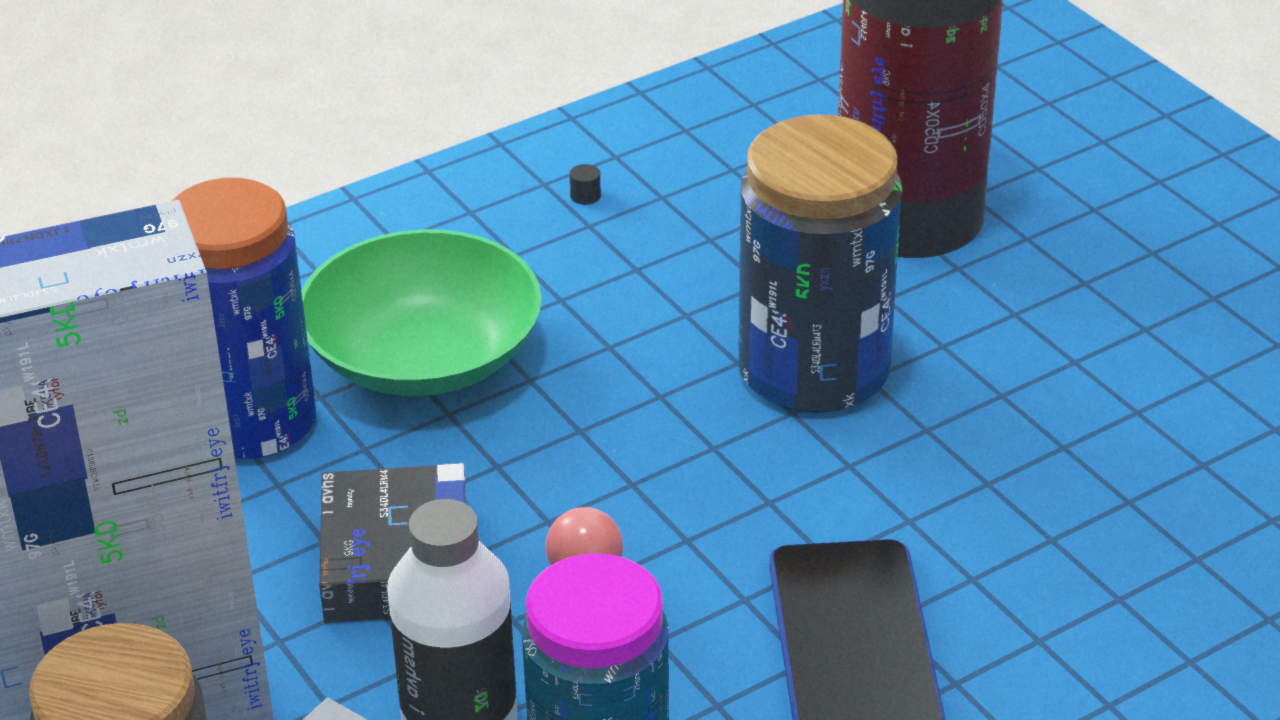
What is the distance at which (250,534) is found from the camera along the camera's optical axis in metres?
1.308

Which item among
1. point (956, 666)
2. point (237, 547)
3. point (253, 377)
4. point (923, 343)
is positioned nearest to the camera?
point (237, 547)

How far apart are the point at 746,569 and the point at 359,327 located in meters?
0.282

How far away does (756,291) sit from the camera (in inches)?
52.70

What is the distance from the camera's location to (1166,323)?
1431 millimetres

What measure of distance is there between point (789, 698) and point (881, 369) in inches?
9.07

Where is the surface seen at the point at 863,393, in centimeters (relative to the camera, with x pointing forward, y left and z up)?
(137.0, -11.9, -1.8)

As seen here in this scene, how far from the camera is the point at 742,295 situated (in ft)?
4.457

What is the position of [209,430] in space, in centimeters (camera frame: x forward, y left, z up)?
(107.9, 18.1, -3.0)

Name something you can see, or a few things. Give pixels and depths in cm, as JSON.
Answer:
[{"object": "bottle", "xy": [451, 621], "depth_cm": 113.3}, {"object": "bowl", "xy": [420, 311], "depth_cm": 144.2}]

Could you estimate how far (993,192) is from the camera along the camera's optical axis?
1530mm

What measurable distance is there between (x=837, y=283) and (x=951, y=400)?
0.113 m

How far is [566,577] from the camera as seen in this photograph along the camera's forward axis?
1.121 metres

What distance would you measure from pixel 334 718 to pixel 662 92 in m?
0.695

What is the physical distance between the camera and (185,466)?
1.086m

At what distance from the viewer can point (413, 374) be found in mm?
1399

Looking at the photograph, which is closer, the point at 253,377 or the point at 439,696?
the point at 439,696

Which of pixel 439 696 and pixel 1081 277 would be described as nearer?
pixel 439 696
